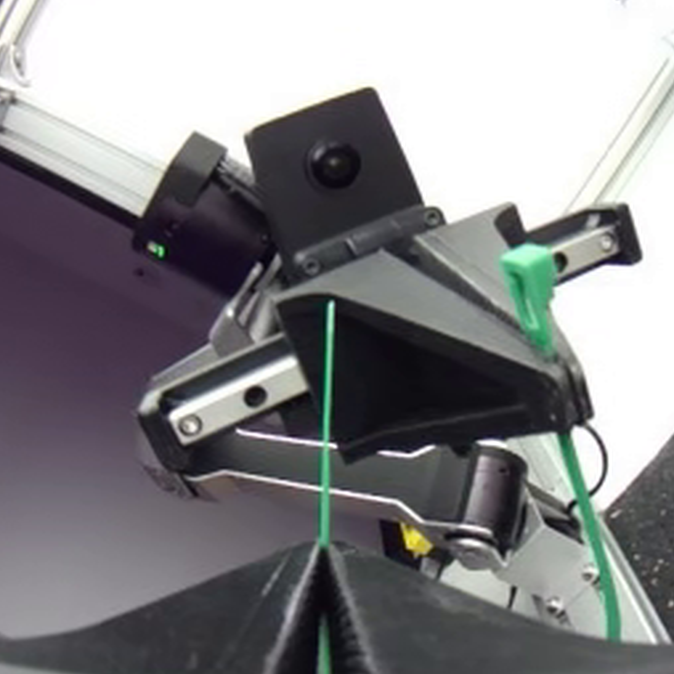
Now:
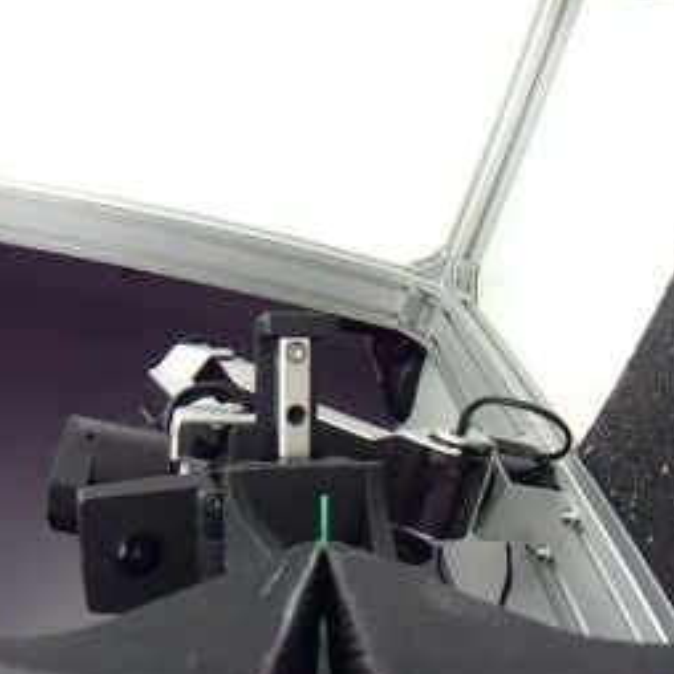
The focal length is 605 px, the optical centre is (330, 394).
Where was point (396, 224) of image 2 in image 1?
hidden
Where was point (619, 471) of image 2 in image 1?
[646, 537]
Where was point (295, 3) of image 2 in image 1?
[417, 37]
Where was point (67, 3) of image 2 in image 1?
out of view
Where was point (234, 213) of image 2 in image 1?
hidden
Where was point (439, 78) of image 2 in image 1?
[528, 145]
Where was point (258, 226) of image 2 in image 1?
hidden
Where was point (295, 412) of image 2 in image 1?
moved
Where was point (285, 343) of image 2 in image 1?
moved
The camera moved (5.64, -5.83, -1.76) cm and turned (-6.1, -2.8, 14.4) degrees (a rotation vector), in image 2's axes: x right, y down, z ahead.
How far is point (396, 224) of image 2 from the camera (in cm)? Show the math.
In image 1: hidden, so can't triangulate
Depth by eye ~ 76.7 cm
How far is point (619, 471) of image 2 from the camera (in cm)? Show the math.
In image 1: (646, 537)
Lens distortion: too large to triangulate
Depth by eye ~ 42.2 cm
